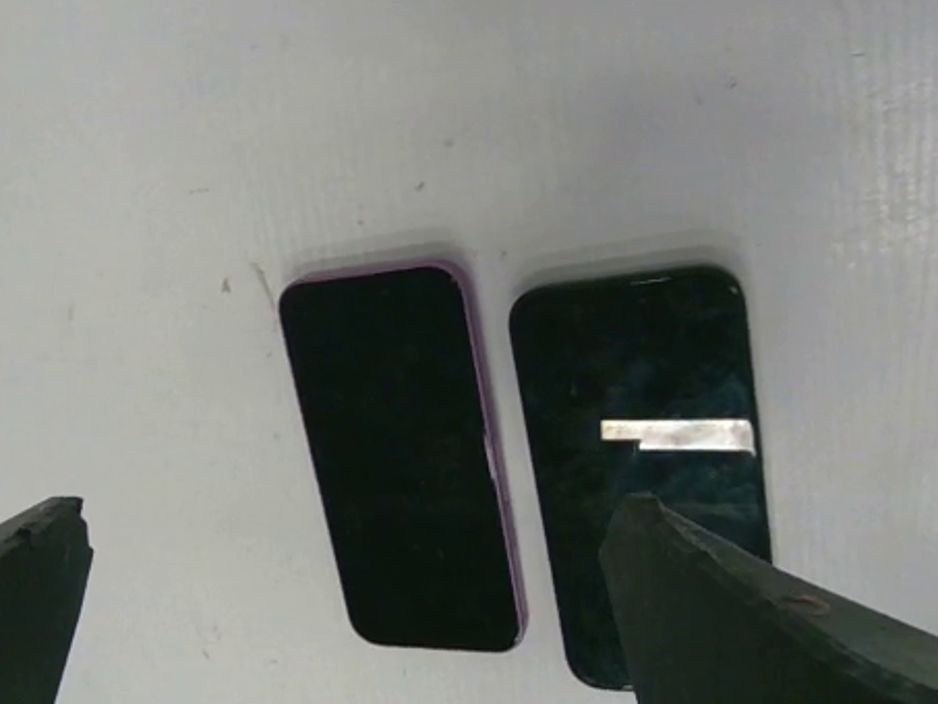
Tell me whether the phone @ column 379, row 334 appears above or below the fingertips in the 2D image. above
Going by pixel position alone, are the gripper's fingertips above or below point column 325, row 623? above
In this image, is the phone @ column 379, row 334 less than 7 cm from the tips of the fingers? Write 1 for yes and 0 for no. 0
